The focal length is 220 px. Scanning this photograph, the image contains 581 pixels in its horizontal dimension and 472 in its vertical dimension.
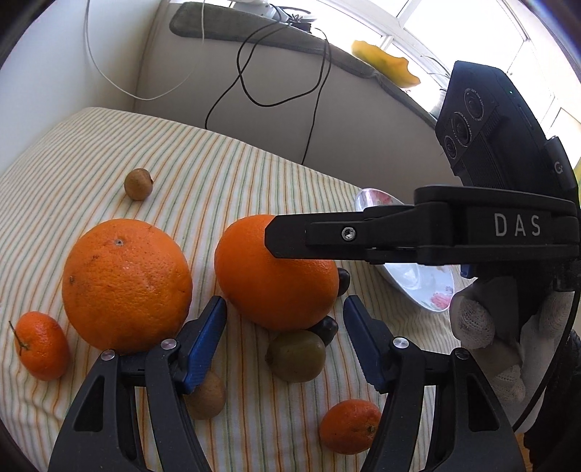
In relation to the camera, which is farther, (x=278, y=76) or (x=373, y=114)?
(x=373, y=114)

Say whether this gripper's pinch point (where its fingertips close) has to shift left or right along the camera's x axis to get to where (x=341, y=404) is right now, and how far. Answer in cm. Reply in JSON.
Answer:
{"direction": "right", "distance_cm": 3.3}

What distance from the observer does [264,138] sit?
1.462 ft

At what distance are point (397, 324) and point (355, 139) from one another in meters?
0.41

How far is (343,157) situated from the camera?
1.595ft

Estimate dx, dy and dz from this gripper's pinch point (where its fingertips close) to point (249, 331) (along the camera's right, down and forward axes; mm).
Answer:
(-23, 22, 0)

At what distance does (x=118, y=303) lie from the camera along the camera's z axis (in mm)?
65

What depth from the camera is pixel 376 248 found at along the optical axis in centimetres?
6.8

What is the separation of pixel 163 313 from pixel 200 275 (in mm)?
64

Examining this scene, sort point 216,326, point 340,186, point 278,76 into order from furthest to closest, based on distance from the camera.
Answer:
point 278,76 > point 340,186 > point 216,326

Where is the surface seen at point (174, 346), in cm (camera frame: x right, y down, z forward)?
(-4.1, 3.9, 6.9)

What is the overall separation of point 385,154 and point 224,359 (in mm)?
533

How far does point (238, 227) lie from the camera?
11.8 cm

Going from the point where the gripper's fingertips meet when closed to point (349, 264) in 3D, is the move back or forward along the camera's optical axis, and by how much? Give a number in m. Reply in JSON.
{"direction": "forward", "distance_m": 0.083}

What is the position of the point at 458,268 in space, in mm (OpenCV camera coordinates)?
(339, 54, 344)

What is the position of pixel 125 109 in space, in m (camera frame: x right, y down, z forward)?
(-0.341, -0.278, 0.317)

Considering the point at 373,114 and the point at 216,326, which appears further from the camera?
the point at 373,114

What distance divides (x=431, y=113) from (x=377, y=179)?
0.947 ft

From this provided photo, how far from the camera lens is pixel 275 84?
0.35 m

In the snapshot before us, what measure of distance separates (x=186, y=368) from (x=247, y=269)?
55mm

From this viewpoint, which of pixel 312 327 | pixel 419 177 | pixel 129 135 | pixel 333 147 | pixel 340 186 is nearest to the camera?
pixel 312 327

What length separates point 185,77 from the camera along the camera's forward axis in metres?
0.32

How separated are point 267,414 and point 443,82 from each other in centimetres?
157.3

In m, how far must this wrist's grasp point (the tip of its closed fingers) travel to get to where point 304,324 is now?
0.02

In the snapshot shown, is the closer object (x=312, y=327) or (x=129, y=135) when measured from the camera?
(x=312, y=327)

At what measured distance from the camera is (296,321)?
0.363 ft

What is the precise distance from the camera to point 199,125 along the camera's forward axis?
16.01 inches
